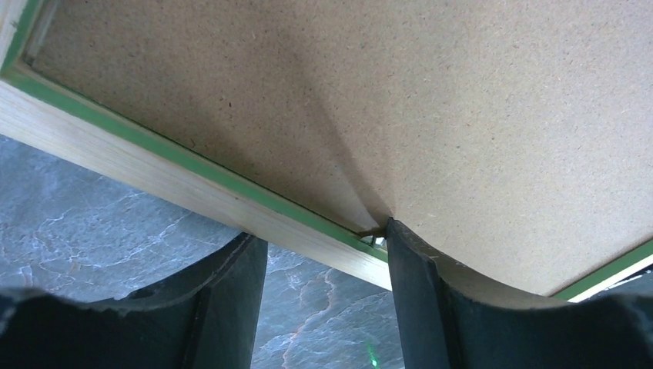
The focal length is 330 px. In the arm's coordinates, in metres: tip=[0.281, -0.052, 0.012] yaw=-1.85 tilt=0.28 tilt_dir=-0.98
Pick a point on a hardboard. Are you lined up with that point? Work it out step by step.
Hardboard: at (450, 115)
Going straight down, the gripper lands at: (327, 226)
Gap right in the image ≈ 0.050 m
Gap up in the image ≈ 0.048 m
Image right, in the arm's axes = (cos(yaw), sin(yaw)) = (cos(-1.85), sin(-1.85)) = (-0.276, -0.961)
Image up, in the arm's axes = (-sin(yaw), cos(yaw)) = (0.961, -0.276)
Move = gap right * image right + gap up * image up = 0.050 * (-0.276, -0.961) + 0.048 * (0.961, -0.276) = (0.032, -0.061) m
Goal = tip + move = (0.281, -0.052) + (0.032, -0.061) = (0.313, -0.113) m
Distance to move = sqrt(0.032^2 + (-0.061)^2) = 0.069 m
Lined up (within 0.02 m)? 0.069 >= 0.02, so no
